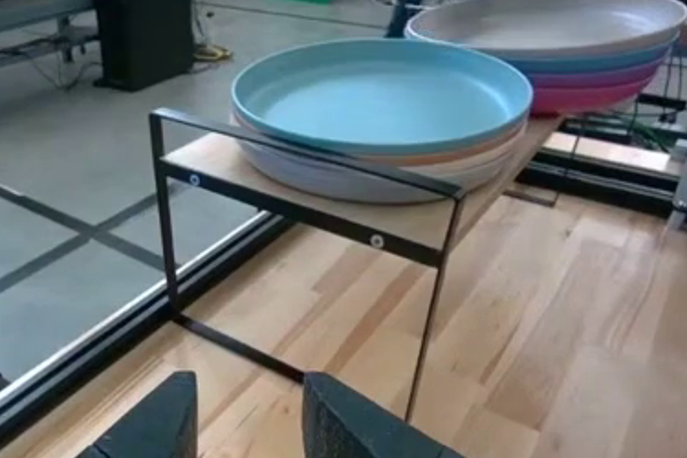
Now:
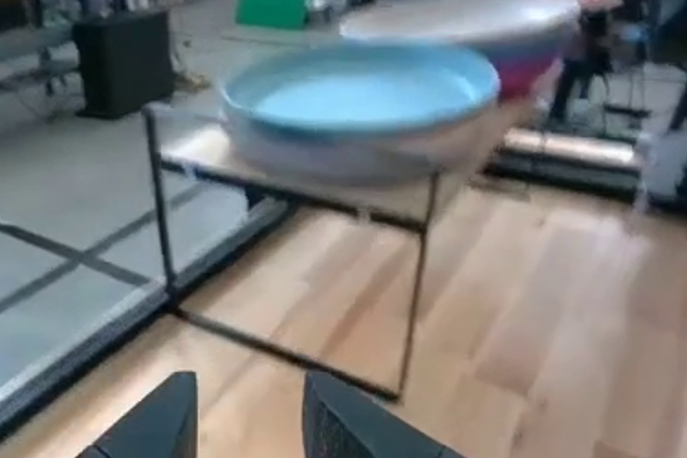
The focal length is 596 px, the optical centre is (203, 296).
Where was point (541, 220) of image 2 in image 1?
[568, 230]
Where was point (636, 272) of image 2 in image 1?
[666, 294]
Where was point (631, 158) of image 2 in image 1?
[666, 165]
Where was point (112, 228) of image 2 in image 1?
[125, 203]
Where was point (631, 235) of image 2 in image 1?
[662, 252]
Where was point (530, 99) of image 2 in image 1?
[566, 115]
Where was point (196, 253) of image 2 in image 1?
[204, 253]
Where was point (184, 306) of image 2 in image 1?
[187, 312]
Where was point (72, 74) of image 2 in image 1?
[91, 42]
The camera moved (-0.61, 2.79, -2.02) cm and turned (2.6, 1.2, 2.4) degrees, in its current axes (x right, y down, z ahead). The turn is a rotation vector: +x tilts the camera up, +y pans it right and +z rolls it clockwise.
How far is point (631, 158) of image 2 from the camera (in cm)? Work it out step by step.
Same point in image 1: (666, 165)
Lens distortion: too large to triangulate
Estimated depth ~ 70.7 cm
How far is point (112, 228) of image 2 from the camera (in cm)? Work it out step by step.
Same point in image 1: (125, 203)
Lens distortion: small
Corrected for the turn = (125, 203) rotated by (-2.6, -1.2, -2.4) degrees = (110, 234)
Shift in y = 234 - 228 = 6 px, too small to triangulate
Estimated depth ~ 258.2 cm
